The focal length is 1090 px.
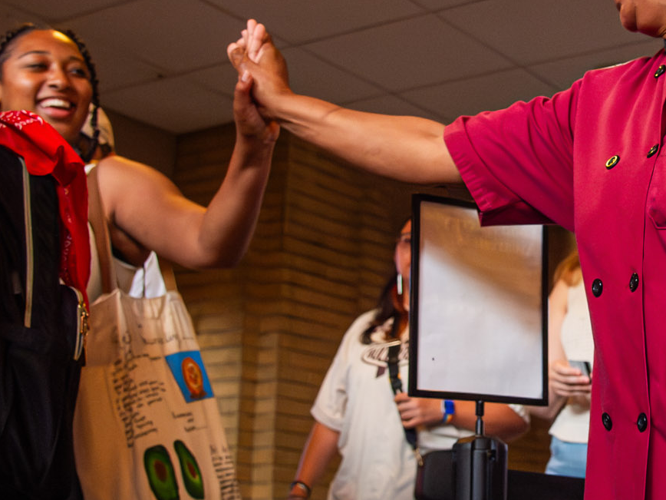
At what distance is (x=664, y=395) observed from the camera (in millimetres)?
1229

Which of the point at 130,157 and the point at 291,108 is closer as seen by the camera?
the point at 291,108

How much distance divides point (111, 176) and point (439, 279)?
0.75 metres

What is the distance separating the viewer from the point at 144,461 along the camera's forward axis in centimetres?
187

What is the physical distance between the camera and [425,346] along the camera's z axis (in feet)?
5.77

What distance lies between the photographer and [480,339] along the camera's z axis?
179 cm

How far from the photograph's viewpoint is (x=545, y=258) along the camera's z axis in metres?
1.88

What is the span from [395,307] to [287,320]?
244 centimetres

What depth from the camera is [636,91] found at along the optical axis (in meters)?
1.43

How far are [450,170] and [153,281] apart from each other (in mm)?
764

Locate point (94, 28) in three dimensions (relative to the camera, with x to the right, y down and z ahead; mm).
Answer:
(-1118, -1040, 5263)

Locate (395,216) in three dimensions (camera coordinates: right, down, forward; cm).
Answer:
(41, -21, 704)

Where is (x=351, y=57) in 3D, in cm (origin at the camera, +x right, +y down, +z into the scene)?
(10, -96, 552)

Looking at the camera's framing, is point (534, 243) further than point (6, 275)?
Yes

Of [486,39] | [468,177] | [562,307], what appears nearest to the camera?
[468,177]

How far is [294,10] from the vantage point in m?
5.03

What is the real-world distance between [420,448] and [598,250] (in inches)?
81.2

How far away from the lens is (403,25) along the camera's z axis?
514 cm

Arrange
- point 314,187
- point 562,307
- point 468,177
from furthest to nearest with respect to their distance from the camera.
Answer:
point 314,187
point 562,307
point 468,177

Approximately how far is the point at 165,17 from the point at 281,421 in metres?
2.24

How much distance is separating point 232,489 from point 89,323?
404 mm

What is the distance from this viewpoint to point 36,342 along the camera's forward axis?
1.35 meters

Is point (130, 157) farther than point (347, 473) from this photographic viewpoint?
Yes
